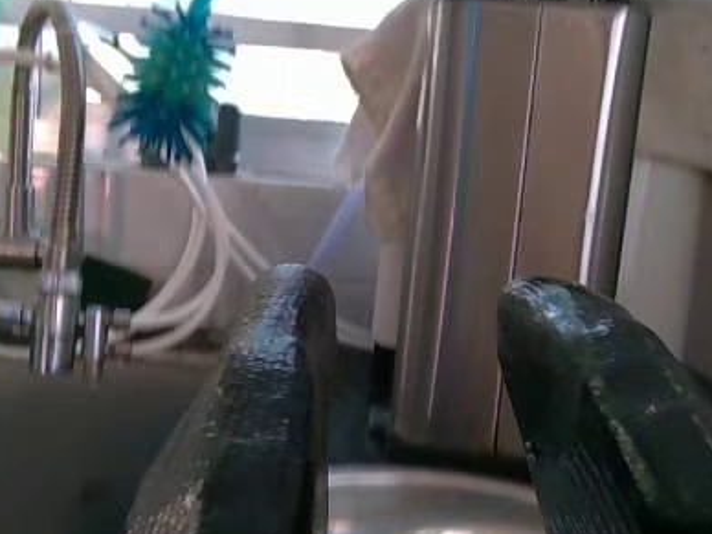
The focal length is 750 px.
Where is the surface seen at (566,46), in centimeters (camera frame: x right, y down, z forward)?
(9.7, -10.2, 34.1)

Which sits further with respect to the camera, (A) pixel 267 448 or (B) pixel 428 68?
(B) pixel 428 68

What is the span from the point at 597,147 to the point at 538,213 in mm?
41

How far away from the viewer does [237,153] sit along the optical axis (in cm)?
60.3

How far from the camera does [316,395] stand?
0.230 feet

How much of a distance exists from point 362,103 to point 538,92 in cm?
18.5

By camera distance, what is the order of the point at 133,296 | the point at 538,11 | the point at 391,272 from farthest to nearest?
the point at 133,296 → the point at 391,272 → the point at 538,11

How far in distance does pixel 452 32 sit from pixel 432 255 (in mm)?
111

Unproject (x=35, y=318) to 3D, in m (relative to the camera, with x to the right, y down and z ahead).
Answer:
(-0.169, 0.027, 0.380)

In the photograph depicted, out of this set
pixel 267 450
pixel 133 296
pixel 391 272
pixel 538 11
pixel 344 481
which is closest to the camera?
pixel 267 450

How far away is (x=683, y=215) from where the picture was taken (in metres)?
0.47

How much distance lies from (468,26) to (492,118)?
0.154 ft

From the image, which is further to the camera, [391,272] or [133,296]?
[133,296]

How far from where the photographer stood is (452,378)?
36.2cm

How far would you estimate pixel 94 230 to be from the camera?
1.848ft

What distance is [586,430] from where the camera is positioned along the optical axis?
0.233 ft

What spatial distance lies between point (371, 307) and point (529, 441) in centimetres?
47.8

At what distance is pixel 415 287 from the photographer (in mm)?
377

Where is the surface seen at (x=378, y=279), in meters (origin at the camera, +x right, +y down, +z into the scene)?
(0.014, 0.008, 0.488)

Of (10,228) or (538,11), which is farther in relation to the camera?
(10,228)

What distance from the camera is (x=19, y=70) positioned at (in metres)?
0.52

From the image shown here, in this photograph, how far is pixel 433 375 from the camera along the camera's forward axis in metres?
0.37

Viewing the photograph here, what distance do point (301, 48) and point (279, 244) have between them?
171 millimetres
